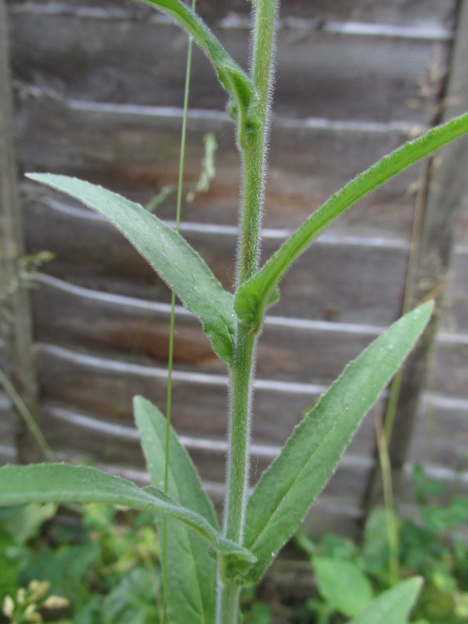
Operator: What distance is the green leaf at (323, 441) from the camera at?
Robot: around 10.5 in
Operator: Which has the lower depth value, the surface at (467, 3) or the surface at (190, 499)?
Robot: the surface at (190, 499)
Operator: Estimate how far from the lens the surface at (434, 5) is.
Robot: around 15.4 in
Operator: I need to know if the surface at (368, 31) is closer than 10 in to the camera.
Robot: no
